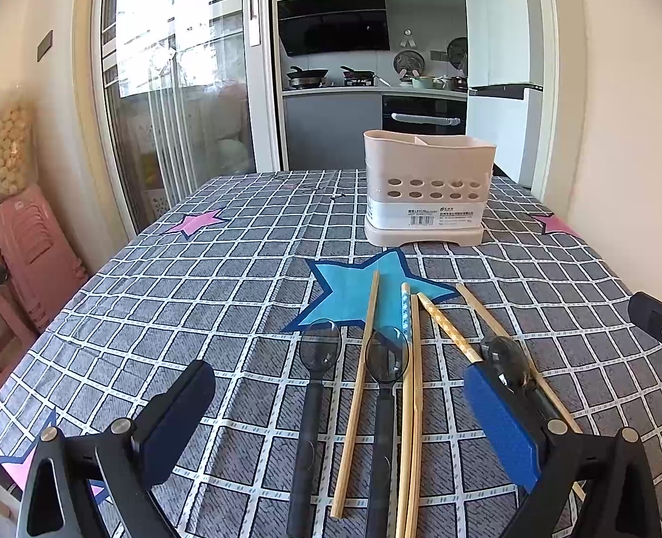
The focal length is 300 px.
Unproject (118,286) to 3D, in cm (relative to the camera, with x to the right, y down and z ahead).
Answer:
(-28.0, 2.1, 32.1)

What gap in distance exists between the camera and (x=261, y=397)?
19.2cm

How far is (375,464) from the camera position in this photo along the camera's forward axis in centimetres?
14.6

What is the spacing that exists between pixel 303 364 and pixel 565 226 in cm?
47.4

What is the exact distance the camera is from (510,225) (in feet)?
1.310

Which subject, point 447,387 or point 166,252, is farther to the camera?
point 166,252

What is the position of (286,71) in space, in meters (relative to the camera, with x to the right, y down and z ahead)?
(-0.402, -1.728, 2.176)

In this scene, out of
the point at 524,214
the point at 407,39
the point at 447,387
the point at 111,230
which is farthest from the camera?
the point at 407,39

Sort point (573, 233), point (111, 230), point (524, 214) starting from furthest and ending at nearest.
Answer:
point (111, 230)
point (524, 214)
point (573, 233)

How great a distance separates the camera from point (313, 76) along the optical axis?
1943 millimetres

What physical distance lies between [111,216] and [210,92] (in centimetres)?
64.1

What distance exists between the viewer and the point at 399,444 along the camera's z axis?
156 mm

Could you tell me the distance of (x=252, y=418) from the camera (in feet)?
0.580

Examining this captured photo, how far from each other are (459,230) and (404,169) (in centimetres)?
10.7

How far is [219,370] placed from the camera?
0.699 ft

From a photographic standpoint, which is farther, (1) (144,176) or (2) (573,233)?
(1) (144,176)

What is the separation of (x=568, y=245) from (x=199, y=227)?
0.579m

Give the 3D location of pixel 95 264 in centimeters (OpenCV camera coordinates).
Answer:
(-109.5, -2.9, 106.7)

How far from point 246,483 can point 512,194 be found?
0.639m

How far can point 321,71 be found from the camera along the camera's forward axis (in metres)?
1.943

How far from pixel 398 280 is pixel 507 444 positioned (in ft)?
0.786

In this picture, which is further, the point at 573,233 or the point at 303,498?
the point at 573,233

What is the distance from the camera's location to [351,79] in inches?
75.77
